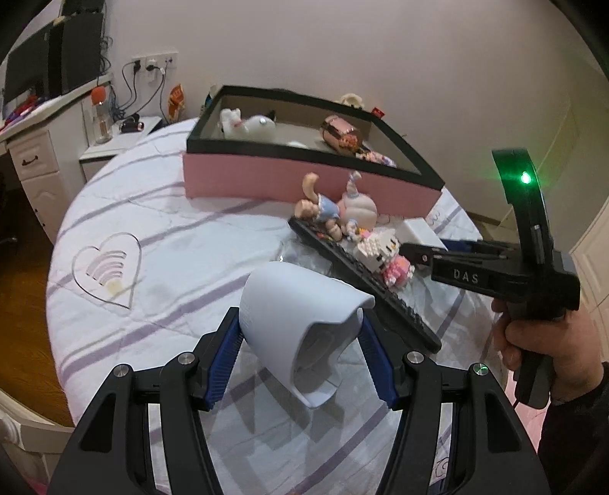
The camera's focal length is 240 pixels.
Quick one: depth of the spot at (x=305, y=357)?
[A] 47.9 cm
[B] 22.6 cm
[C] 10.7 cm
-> [C] 10.7 cm
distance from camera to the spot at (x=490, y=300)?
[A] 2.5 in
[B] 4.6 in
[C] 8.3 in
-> [C] 8.3 in
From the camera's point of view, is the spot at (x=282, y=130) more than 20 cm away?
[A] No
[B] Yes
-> [B] Yes
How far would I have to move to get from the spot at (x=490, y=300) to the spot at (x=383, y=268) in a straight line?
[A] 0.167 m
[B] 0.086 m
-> [A] 0.167 m
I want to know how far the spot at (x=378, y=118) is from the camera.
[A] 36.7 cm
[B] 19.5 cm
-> [A] 36.7 cm
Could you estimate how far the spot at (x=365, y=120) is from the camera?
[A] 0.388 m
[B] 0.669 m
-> [A] 0.388 m
